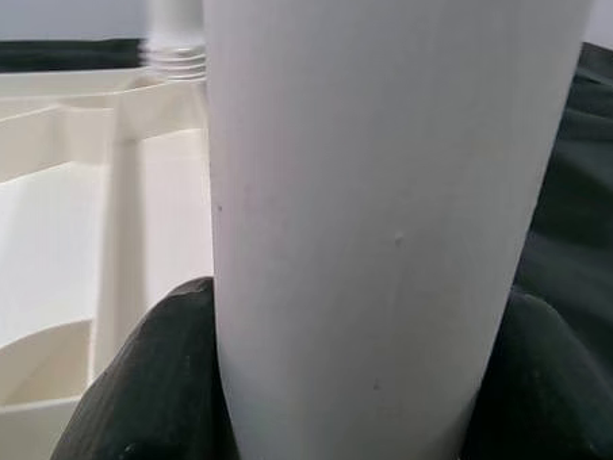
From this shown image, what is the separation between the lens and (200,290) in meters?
0.079

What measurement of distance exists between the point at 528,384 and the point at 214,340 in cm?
3.8

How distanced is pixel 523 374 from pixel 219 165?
4.3cm

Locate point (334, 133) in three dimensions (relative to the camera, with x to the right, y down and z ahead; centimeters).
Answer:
(0.3, -0.9, 5.1)

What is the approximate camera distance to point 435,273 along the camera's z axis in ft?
0.180

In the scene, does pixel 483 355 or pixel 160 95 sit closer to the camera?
pixel 483 355

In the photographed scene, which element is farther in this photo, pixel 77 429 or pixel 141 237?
pixel 141 237

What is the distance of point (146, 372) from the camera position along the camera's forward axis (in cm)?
6.3

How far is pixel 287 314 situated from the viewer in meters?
0.058

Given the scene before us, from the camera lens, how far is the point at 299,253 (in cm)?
5.5

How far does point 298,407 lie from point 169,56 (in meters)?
0.323

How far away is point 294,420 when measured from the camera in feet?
0.204

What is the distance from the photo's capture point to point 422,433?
63 mm

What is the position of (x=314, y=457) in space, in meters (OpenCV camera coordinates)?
(0.001, 0.027, 0.064)

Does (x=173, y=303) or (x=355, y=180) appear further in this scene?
(x=173, y=303)

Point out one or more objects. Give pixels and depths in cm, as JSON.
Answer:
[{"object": "leg", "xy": [382, 192], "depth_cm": 5.2}]

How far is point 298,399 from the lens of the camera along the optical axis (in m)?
0.061
